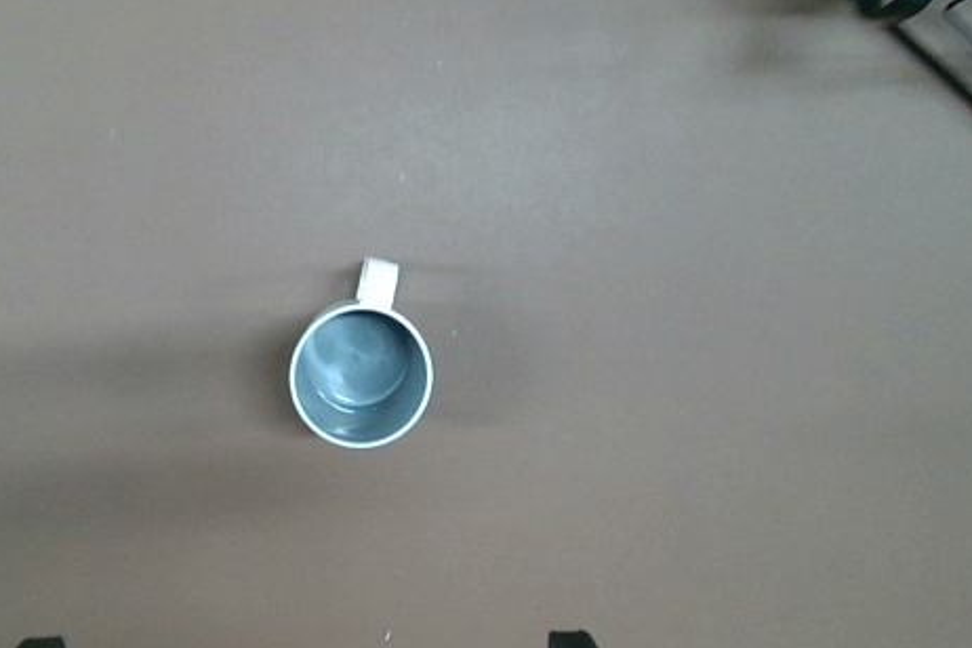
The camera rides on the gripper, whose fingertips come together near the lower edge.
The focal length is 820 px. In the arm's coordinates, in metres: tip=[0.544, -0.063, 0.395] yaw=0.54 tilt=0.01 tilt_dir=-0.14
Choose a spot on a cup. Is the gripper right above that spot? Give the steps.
Cup: pixel (362, 369)
Where the gripper would land: (337, 367)
Error right in the image ≈ 0.018 m
Error up in the image ≈ -0.001 m
Image right, in the arm's axes = (cos(yaw), sin(yaw)) = (cos(0.54), sin(0.54)) = (0.858, 0.514)
Image up, in the arm's axes = (-sin(yaw), cos(yaw)) = (-0.514, 0.858)
Move = error right × image right + error up × image up = 0.018 × (0.858, 0.514) + (-0.001) × (-0.514, 0.858) = (0.016, 0.008) m
Target = tip + move = (0.544, -0.063) + (0.016, 0.008) = (0.560, -0.055) m
Distance to move = √(0.016² + 0.008²) = 0.018 m
Lined up (within 0.02 m)? 0.018 < 0.02, so yes
